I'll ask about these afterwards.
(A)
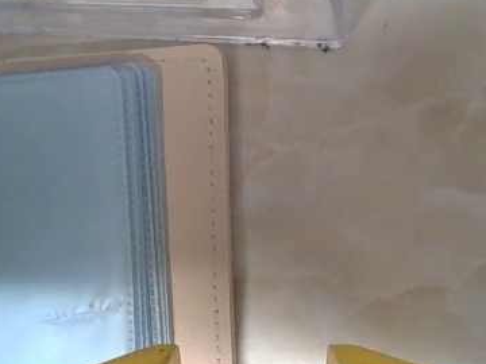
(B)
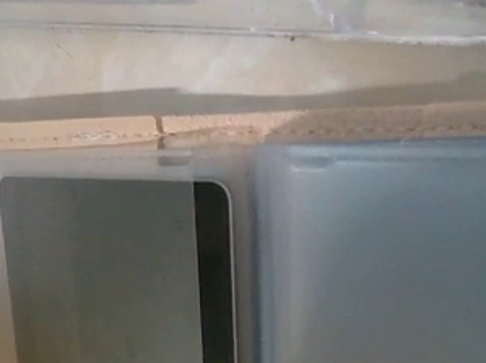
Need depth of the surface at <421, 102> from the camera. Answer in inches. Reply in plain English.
The surface at <421, 102> lies at roughly 3.6 inches from the camera.
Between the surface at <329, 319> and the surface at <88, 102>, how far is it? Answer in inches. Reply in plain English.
The Euclidean distance from the surface at <88, 102> to the surface at <329, 319> measures 2.4 inches.
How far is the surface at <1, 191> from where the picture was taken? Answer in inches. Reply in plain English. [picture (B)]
The surface at <1, 191> appears at a camera distance of 5.1 inches.
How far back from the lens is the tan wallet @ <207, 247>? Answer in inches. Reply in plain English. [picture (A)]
The estimated depth of the tan wallet @ <207, 247> from the camera is 5.1 inches.
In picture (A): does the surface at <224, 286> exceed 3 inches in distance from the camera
Yes
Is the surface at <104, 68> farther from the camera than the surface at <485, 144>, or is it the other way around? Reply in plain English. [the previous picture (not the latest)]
Of the surface at <104, 68> and the surface at <485, 144>, the one farther from the camera is the surface at <104, 68>.
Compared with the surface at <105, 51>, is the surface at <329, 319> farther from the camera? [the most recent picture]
No
